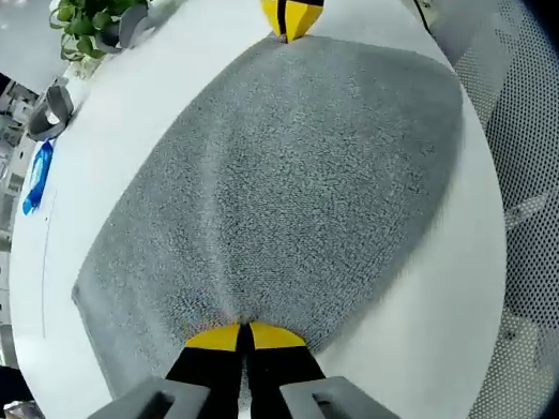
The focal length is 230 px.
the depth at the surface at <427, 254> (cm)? about 10.3 centimetres
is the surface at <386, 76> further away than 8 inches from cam nope
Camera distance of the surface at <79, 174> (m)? about 0.227 metres
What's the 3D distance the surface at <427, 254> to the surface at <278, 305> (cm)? about 8.5 centimetres
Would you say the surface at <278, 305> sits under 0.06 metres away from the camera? nope
